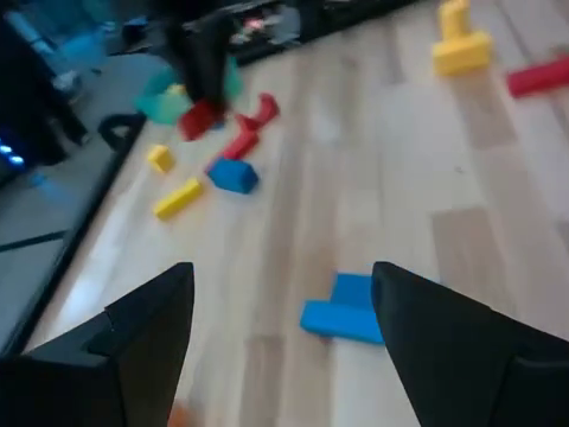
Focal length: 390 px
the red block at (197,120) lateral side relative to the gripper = Left
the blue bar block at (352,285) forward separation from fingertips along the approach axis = 195 mm
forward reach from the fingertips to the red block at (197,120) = 270 mm
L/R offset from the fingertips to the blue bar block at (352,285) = 81 mm to the right
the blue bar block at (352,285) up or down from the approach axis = Down
